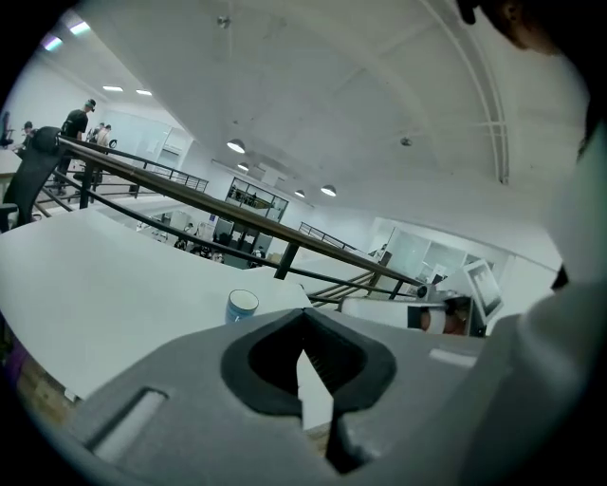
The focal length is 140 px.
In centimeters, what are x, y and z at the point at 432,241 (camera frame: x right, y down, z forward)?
(443.8, 1.1, 393.2)

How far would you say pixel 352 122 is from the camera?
243.2cm

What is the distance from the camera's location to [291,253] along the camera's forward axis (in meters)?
0.852

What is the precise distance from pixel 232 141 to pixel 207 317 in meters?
4.094

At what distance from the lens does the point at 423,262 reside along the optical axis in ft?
13.330

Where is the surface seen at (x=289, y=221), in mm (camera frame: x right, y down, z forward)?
(-642, -930, 6714)

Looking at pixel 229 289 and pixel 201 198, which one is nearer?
pixel 229 289

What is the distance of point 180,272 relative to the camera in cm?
40.7

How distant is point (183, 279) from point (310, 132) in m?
4.175

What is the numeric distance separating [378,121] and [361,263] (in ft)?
9.379

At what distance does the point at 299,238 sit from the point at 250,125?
15.136ft

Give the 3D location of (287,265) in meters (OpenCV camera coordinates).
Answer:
(-0.094, 0.146, 0.860)

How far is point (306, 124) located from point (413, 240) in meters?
5.058

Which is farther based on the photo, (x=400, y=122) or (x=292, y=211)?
(x=292, y=211)

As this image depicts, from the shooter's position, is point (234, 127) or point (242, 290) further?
point (234, 127)

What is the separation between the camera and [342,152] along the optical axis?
11.328 ft

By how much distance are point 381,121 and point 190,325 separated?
3.531 meters

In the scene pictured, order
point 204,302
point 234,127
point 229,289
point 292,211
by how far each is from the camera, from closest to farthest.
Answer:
point 204,302 → point 229,289 → point 234,127 → point 292,211

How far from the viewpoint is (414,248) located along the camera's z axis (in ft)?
14.325

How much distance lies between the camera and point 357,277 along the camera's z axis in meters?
3.336

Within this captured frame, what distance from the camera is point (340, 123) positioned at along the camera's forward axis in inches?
102.57

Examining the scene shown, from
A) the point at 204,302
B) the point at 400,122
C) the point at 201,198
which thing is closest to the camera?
the point at 204,302

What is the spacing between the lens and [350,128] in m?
2.604
